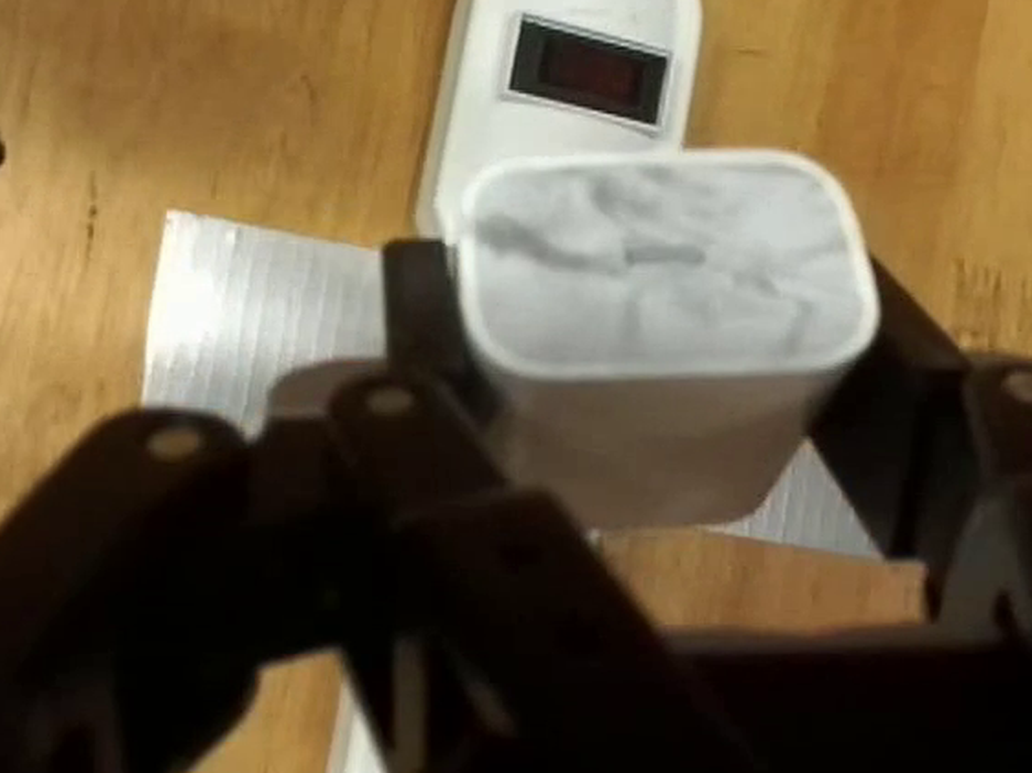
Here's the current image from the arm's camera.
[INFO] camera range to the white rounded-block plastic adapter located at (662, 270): 140 millimeters
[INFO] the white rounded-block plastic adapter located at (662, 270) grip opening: 44 millimeters
